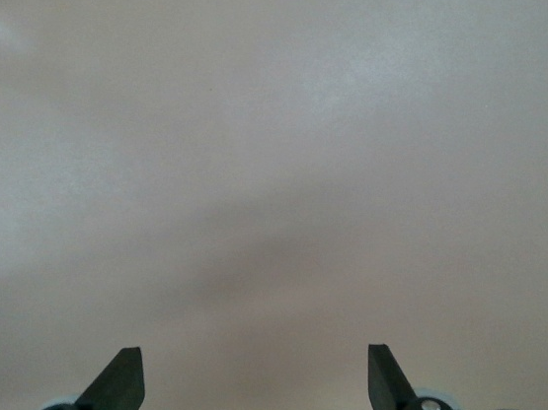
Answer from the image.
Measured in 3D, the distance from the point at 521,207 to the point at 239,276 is 47 cm.
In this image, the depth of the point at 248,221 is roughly 64 cm.
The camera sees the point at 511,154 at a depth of 57 cm.
